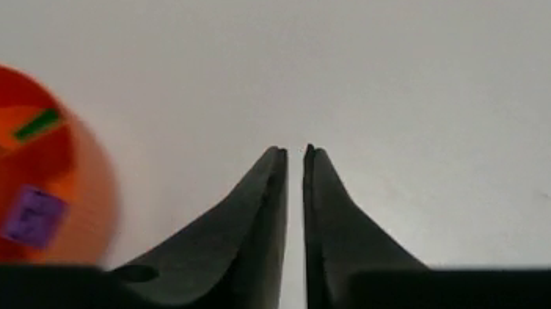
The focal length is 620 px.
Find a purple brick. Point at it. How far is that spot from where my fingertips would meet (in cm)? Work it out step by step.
Where the fingertips would meet: at (296, 161), depth: about 14.9 cm
Purple brick: at (33, 217), depth: about 35.8 cm
Forward = object depth - fingertip depth = 35.8 - 14.9 = 20.9 cm
Right of the fingertips: about -16.3 cm
Down from the fingertips: about 5.7 cm
Straight-line distance = sqrt(forward^2 + right^2 + down^2) = sqrt(20.9^2 + (-16.3)^2 + 5.7^2) = 27.1 cm
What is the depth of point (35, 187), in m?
0.361
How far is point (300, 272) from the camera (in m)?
0.076
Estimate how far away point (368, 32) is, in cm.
48.5
